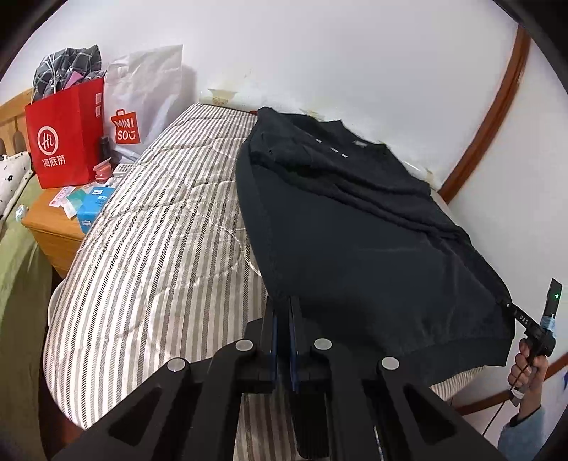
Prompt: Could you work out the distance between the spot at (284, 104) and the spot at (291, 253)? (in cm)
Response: 51.0 centimeters

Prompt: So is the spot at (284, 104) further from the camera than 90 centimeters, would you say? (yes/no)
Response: no

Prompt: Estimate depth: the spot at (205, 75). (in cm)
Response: 43.2 centimeters

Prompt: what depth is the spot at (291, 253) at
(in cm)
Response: 20.5 centimeters

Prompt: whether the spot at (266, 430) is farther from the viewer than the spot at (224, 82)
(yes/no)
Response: no

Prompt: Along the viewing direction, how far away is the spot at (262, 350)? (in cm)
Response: 7.4 centimeters

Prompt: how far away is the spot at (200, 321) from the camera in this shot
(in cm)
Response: 16.0 centimeters

